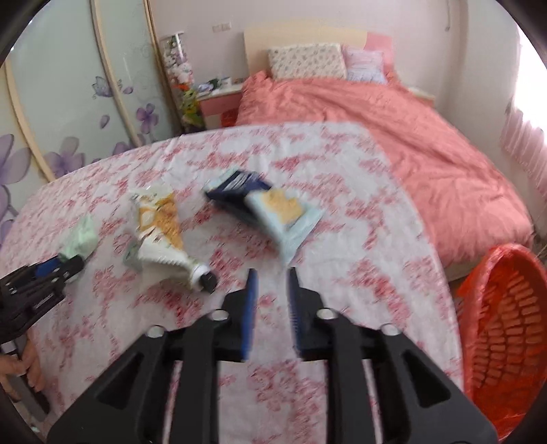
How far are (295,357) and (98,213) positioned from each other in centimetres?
32.2

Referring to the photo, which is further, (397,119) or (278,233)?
(397,119)

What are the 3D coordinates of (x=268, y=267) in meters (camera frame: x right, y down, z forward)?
(-0.004, 0.036, 0.168)

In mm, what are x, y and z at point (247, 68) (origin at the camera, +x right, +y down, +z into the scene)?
(-254, -1512, 1646)

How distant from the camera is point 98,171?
33.7cm

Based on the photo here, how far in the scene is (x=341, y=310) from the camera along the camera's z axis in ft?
0.455

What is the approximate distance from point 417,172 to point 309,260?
703 mm

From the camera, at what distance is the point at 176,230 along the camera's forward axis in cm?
17.4

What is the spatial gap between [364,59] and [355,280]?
2174mm

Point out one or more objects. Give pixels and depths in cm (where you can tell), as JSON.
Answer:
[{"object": "light blue packet", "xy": [287, 219], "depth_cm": 18.6}, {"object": "black cap", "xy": [209, 281], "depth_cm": 14.6}, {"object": "salmon duvet", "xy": [393, 137], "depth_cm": 81.5}, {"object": "red bag", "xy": [506, 324]}, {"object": "dark blue packet", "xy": [239, 191], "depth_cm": 19.5}]

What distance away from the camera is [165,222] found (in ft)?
0.562

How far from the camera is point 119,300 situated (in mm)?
153

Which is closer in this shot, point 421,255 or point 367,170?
point 421,255

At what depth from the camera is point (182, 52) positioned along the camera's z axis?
1.336m

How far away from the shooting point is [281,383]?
110 mm

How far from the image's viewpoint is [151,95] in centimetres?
143.5

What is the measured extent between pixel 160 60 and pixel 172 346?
94.49 inches

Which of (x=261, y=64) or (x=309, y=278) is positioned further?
(x=261, y=64)
